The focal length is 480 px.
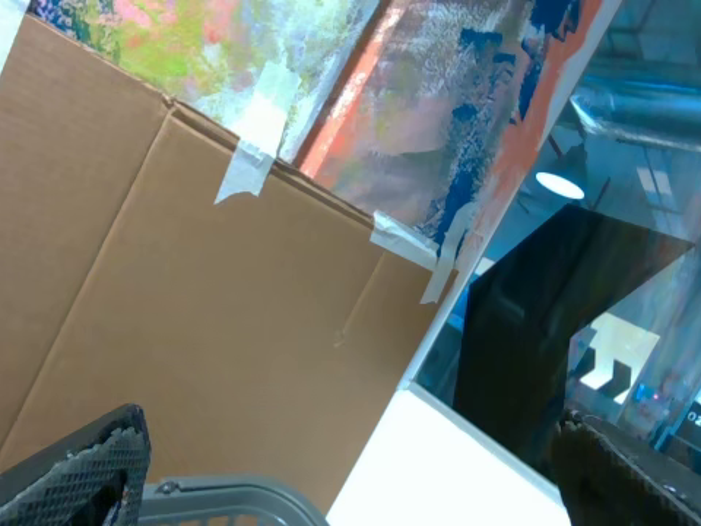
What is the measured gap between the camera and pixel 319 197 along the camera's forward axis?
0.603 metres

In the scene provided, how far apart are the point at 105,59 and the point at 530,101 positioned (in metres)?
0.683

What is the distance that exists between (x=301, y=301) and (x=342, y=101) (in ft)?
0.873

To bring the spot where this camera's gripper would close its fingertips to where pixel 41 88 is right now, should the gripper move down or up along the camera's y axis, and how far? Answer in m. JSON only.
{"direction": "up", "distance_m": 0.174}

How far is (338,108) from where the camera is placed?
577 mm

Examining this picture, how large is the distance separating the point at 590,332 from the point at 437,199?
319 mm

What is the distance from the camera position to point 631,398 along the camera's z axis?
68.5cm

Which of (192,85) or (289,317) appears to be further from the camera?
(289,317)

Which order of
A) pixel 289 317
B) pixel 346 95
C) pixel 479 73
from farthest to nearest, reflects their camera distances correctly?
pixel 479 73, pixel 289 317, pixel 346 95

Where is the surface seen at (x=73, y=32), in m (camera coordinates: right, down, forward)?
(-0.224, -0.187, 0.380)

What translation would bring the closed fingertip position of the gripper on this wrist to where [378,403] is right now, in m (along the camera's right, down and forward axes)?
(0.054, 0.226, 0.781)

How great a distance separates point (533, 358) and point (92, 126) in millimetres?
708

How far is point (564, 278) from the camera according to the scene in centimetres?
79.0

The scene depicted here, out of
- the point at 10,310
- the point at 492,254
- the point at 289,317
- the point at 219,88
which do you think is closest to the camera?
the point at 10,310

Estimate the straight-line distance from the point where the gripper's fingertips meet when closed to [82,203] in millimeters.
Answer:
419

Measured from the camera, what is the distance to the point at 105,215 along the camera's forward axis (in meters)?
0.443

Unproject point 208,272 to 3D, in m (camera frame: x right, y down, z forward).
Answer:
(-0.162, 0.011, 0.539)

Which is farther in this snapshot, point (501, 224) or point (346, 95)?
point (501, 224)

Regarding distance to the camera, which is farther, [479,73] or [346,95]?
[479,73]

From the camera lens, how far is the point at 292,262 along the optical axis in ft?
2.017

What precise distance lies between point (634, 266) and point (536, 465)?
34.5cm

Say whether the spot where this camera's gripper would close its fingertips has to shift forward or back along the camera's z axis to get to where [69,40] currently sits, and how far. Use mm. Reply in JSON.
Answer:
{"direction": "forward", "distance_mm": 281}

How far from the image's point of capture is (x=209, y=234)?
0.522 m

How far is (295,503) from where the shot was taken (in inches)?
20.88

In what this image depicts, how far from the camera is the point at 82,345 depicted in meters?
0.475

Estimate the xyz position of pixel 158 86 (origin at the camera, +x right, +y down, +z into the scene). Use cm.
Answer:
(-17.8, -16.3, 43.6)

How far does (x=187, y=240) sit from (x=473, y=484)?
0.620 metres
